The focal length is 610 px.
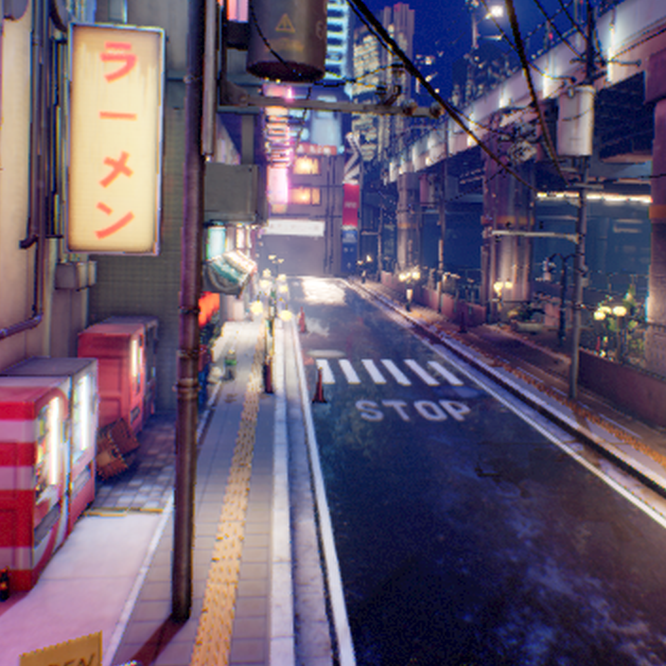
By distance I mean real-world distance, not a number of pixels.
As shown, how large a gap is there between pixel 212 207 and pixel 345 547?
768cm

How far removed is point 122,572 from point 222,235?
1040cm

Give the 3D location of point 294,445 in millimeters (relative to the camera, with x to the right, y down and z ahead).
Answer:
(-732, 2127, 12302)

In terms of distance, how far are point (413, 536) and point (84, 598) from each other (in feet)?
13.9

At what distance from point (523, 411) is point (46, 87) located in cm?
1230

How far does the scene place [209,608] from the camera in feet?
22.4

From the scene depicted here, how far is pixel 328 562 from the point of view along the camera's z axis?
26.8 ft

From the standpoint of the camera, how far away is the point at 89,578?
7359mm

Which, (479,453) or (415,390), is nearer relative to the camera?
(479,453)

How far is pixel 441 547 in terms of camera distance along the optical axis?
860cm

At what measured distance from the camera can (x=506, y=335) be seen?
24.0 meters

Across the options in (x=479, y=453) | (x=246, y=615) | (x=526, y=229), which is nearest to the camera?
(x=246, y=615)

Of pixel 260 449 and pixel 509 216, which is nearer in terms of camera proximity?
pixel 260 449

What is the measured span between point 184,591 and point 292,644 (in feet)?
3.98

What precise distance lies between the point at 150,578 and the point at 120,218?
4.93 m

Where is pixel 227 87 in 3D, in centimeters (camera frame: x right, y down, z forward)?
(-104, -246, 583)

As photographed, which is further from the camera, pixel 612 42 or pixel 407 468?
pixel 612 42

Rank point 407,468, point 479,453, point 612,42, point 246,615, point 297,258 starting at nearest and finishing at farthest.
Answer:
point 246,615 → point 407,468 → point 479,453 → point 612,42 → point 297,258

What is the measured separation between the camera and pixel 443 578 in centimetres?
789

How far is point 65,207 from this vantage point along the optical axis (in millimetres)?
8988

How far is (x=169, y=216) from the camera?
12922 millimetres

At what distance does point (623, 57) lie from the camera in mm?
18158

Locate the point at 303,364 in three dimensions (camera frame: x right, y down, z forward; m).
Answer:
(-0.90, 0.89, 19.71)
